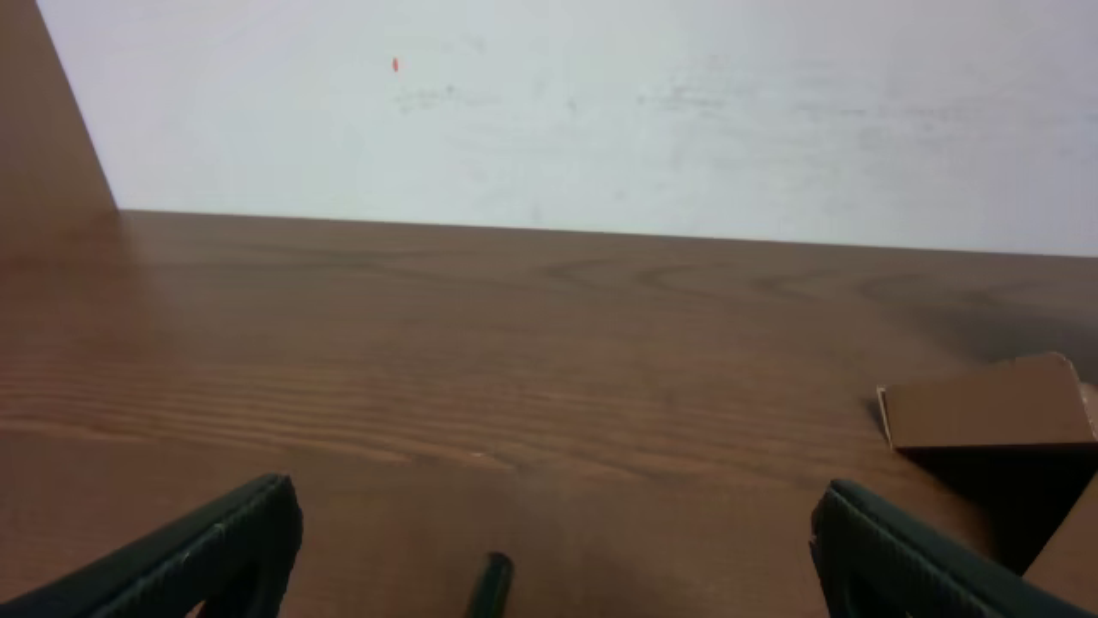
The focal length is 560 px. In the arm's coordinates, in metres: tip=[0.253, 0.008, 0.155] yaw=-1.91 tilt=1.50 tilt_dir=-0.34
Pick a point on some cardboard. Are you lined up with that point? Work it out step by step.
Cardboard: at (1013, 404)
Where the gripper would land if lowered vertically: below the picture
Offset right in the picture ≈ 0.226 m
Offset up in the picture ≈ 0.142 m
Picture right, in the arm's axes = (cos(yaw), sin(yaw)) = (cos(-1.91), sin(-1.91)) = (-0.333, -0.943)
Picture up, in the arm's axes = (-sin(yaw), cos(yaw)) = (0.943, -0.333)
Move = offset right × picture right + offset up × picture up = 0.226 × (-0.333, -0.943) + 0.142 × (0.943, -0.333) = (0.059, -0.260) m
Target = tip + move = (0.253, 0.008) + (0.059, -0.260) = (0.312, -0.252) m
Length of the move = √(0.059² + (-0.260)²) = 0.267 m
Lined up (within 0.02 m)? 0.267 ≥ 0.02, so no
